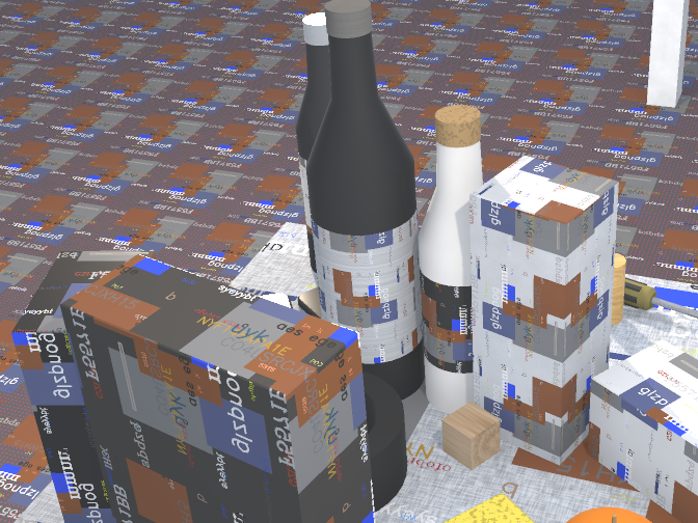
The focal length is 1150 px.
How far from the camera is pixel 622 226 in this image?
284.7 centimetres

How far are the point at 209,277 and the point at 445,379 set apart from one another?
1995 millimetres

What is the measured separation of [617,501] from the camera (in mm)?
762

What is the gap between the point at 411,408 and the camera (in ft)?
2.828

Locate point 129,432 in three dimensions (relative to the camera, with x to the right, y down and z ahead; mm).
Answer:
(-124, 96, 650)

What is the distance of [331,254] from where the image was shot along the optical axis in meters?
0.807

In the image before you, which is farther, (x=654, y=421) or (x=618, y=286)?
(x=618, y=286)

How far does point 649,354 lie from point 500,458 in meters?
0.127

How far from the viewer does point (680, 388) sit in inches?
29.53

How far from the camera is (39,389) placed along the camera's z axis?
71.5 cm

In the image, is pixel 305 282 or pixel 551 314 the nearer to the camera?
pixel 551 314

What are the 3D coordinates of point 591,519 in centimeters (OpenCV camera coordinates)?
(14.0, 14.9, 65.9)

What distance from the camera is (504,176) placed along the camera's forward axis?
75.0 centimetres

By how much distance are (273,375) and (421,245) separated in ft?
0.854

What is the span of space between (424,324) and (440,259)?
0.223 feet

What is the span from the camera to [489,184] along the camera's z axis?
0.743 m
